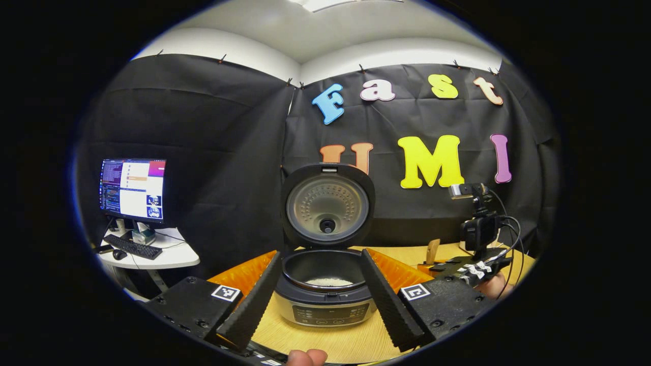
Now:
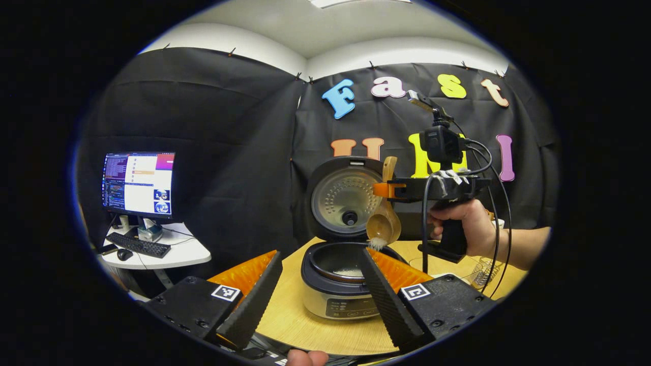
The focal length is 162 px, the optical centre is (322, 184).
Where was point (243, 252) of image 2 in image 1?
[234, 258]
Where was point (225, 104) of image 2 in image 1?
[215, 111]
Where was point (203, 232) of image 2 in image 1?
[193, 236]
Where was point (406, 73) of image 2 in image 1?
[396, 75]
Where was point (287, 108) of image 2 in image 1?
[277, 114]
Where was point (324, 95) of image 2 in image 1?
[314, 101]
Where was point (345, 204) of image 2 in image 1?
[321, 211]
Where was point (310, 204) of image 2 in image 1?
[286, 211]
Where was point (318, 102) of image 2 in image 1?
[308, 108]
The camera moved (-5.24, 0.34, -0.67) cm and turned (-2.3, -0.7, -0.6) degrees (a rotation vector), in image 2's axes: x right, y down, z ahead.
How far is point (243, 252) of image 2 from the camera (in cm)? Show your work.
Same point in image 1: (234, 258)
Lens distortion: too large to triangulate
Depth by eye ~ 80.7 cm
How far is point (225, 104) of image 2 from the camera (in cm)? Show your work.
Same point in image 1: (215, 111)
Lens distortion: too large to triangulate
Depth by eye ~ 67.5 cm
